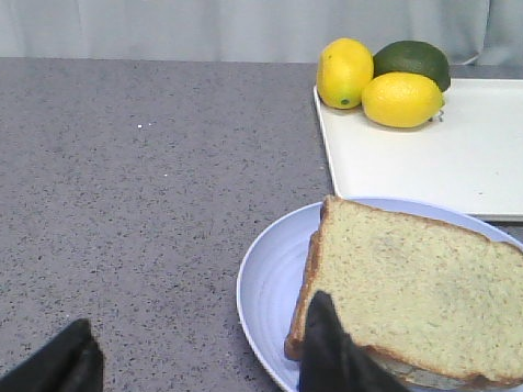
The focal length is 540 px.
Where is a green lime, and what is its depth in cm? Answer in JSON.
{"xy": [419, 57], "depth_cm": 56.3}
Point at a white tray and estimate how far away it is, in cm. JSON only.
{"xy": [487, 161], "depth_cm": 53.3}
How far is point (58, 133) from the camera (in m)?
0.581
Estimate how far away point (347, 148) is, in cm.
55.3
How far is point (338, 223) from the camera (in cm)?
37.3
